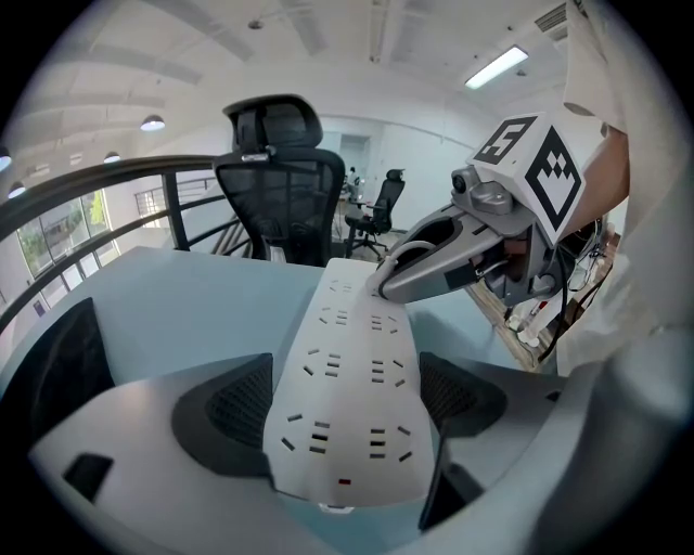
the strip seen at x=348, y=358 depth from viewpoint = 3.7 inches
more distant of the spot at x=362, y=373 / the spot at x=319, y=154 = the spot at x=319, y=154
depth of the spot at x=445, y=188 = 116.3 inches
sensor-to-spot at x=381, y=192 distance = 80.6 inches
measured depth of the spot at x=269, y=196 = 20.8 inches
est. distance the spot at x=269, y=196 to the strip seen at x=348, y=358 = 24.5 inches
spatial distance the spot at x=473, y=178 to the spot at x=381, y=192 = 87.3 inches
